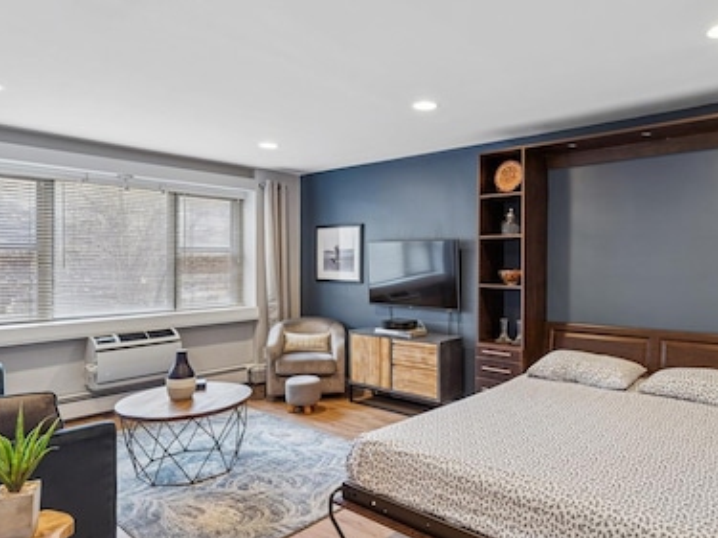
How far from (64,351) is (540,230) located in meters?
4.31

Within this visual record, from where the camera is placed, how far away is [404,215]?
214 inches

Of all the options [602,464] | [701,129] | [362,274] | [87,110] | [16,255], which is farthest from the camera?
[362,274]

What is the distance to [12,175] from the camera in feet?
15.8

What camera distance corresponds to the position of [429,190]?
5191mm

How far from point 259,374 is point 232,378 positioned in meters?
0.29

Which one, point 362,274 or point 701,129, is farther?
point 362,274

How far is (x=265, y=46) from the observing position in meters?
2.65

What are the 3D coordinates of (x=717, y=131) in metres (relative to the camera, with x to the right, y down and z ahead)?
(2.47, -0.95, 3.25)

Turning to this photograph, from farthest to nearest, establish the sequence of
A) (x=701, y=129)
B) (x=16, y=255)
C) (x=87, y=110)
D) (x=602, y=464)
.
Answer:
(x=16, y=255) > (x=87, y=110) > (x=701, y=129) > (x=602, y=464)

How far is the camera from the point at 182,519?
10.2ft

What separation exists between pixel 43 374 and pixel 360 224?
128 inches

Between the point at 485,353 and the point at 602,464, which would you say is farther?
the point at 485,353

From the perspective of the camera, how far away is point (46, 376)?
486 cm

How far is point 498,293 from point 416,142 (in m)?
1.58

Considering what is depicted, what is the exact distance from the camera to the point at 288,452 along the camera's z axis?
4.04 metres

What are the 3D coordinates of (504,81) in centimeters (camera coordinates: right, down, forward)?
(90, -115, 303)

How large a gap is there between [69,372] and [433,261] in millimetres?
3430

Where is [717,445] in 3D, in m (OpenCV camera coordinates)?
(1.66, 0.82, 2.22)

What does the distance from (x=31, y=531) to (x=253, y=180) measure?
15.2 ft

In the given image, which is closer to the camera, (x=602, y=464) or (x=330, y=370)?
(x=602, y=464)

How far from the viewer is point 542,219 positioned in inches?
166

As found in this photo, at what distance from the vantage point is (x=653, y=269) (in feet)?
11.9
